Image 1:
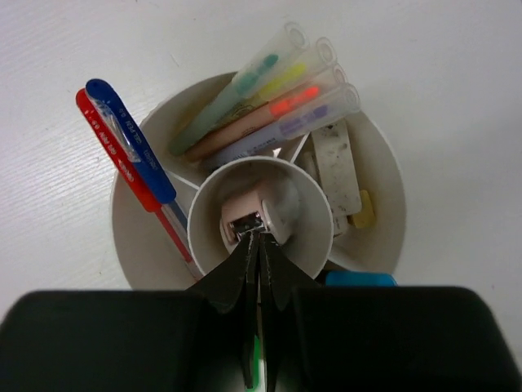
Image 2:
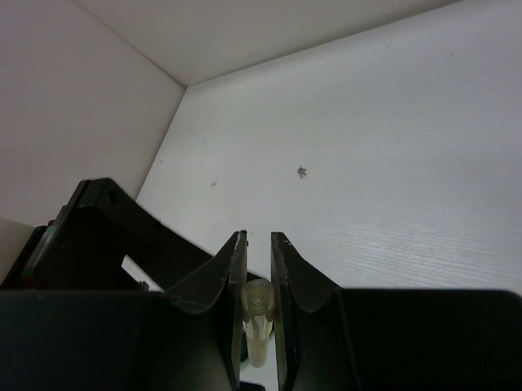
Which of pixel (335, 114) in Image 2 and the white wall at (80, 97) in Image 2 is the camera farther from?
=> the white wall at (80, 97) in Image 2
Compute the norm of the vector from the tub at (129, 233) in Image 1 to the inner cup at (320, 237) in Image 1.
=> 95 mm
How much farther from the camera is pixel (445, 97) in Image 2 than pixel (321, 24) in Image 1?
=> 143 mm
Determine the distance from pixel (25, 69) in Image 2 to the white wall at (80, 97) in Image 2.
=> 107 mm
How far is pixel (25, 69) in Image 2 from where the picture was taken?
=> 630 mm
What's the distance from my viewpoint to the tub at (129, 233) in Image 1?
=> 163 mm
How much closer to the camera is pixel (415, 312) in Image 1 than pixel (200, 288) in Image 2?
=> 50 mm
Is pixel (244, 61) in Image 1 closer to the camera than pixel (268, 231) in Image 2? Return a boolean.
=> true
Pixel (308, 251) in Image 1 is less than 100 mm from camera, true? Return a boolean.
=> false
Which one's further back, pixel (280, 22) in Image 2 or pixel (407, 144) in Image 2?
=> pixel (280, 22) in Image 2
